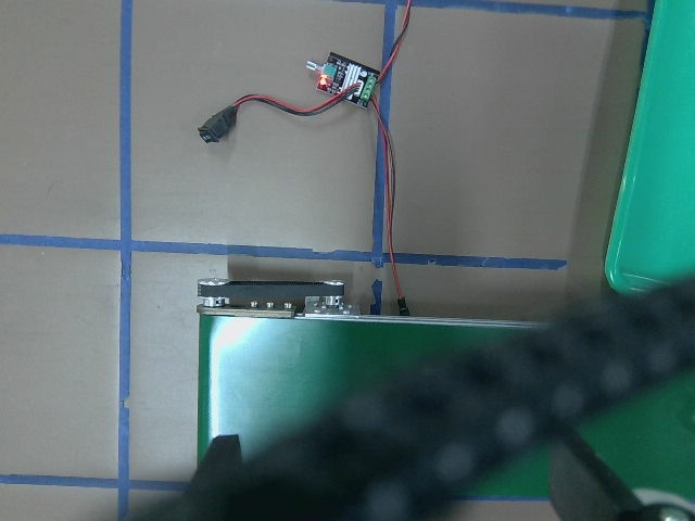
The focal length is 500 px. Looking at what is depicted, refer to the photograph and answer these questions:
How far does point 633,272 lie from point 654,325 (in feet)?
1.389

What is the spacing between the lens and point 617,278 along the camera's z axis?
470mm

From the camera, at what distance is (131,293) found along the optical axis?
1.580ft

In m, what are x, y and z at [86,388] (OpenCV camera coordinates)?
(-0.257, 0.122, 0.489)

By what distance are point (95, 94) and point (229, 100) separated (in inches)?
4.88

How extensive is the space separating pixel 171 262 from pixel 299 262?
12.2 cm

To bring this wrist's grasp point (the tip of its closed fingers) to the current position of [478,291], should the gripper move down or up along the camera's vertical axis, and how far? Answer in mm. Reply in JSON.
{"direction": "up", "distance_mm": 29}

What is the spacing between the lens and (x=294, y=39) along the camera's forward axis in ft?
1.521

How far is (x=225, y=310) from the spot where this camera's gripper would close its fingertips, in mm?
281

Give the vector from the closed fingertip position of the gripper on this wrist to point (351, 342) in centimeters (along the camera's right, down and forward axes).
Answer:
(-1.2, 1.0, 26.3)

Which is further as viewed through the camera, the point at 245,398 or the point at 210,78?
the point at 210,78

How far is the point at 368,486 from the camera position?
0.126 meters

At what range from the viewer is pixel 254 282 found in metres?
0.432

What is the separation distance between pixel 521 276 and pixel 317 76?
0.272 m

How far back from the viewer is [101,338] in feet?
1.592

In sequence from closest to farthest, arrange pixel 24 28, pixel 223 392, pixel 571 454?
pixel 571 454 < pixel 223 392 < pixel 24 28

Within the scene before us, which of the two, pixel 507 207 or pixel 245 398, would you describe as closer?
pixel 245 398

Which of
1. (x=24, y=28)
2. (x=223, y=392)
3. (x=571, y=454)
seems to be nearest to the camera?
(x=571, y=454)

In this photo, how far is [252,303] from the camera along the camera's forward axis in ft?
1.395

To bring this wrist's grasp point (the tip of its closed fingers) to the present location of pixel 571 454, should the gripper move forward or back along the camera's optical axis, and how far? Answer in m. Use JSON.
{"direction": "back", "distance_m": 0.030}

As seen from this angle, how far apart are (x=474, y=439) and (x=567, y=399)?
3.7 centimetres

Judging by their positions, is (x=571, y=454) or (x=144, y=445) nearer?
(x=571, y=454)

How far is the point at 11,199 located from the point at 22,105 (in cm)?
8.7

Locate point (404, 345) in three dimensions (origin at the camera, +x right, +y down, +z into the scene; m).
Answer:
(0.046, 0.070, 0.424)

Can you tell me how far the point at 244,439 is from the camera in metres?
0.427

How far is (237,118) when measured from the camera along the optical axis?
46.9 cm

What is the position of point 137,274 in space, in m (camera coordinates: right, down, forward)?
(-0.203, 0.011, 0.480)
